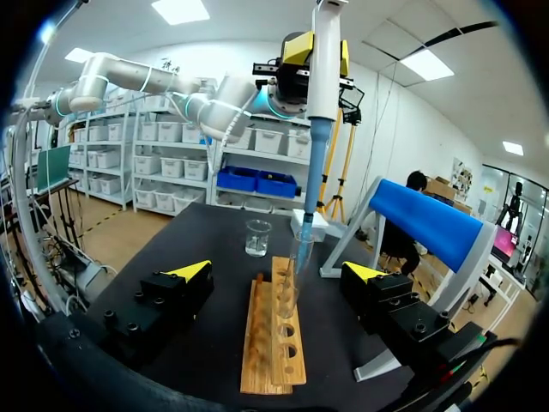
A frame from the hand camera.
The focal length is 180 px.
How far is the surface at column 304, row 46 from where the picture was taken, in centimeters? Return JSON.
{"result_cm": 10.7}

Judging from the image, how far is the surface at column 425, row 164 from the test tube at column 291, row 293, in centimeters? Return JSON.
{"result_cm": 361.1}

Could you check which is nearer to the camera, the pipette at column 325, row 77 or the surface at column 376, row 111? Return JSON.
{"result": "pipette at column 325, row 77"}

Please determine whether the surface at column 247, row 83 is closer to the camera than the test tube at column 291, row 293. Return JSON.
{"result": false}

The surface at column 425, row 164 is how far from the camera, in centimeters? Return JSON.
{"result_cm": 246.3}

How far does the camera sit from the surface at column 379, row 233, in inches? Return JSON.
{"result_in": 15.6}

